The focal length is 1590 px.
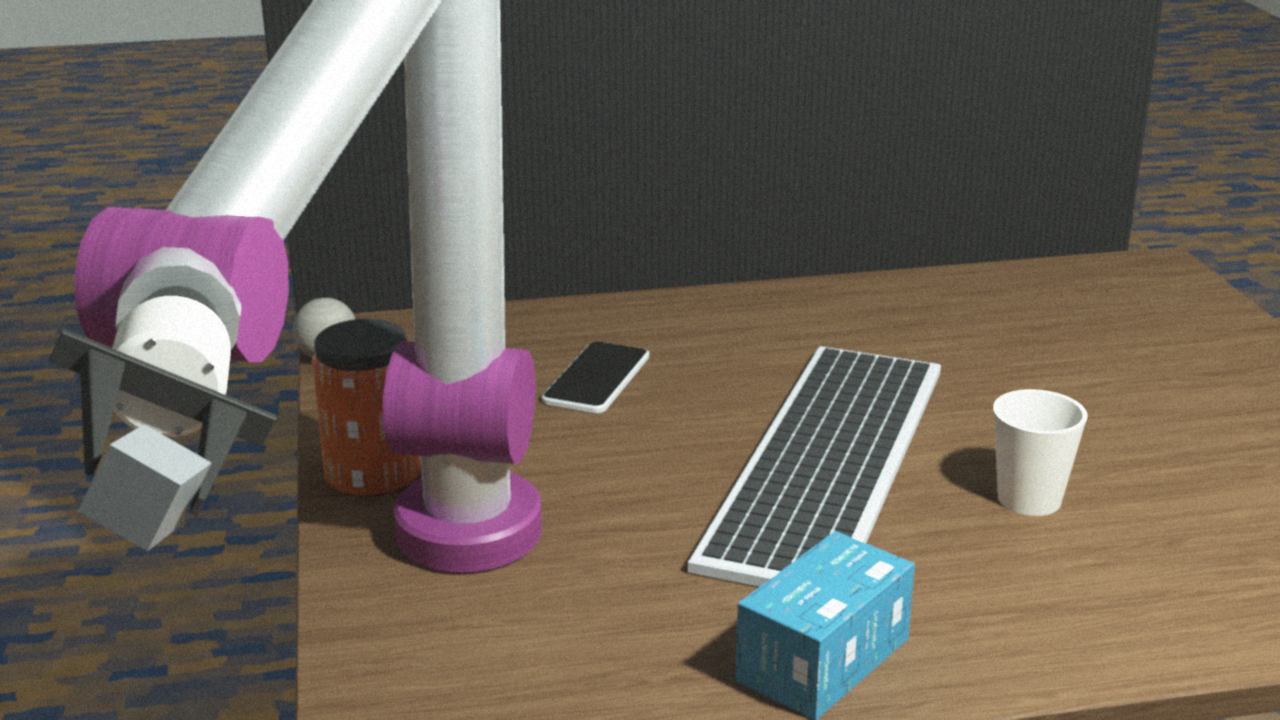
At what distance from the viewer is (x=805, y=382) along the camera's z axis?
5.269ft

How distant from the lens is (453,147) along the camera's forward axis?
1.22 m

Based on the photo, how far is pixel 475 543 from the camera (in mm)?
1317

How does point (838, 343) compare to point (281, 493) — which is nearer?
point (838, 343)

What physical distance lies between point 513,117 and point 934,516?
0.76 m

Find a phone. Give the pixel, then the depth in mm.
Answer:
(595, 377), 1638 mm

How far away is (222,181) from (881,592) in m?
0.56

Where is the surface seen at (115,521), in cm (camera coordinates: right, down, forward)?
(-25.0, 7.7, 75.8)

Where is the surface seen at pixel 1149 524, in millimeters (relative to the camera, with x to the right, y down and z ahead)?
(447, 144, 1396)

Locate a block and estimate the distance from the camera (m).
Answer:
[144, 487], 0.752 m

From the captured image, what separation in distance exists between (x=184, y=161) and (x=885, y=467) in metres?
3.47

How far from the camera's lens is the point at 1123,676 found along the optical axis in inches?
47.46

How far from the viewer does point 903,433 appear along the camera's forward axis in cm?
151.7

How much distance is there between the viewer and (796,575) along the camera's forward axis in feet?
3.94

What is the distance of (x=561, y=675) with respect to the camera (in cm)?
121.0

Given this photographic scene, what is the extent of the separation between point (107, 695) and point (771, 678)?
1.51 m

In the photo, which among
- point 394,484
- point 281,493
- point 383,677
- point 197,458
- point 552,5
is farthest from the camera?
point 281,493

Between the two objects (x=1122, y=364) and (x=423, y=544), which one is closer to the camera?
(x=423, y=544)

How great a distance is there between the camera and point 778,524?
1368 mm
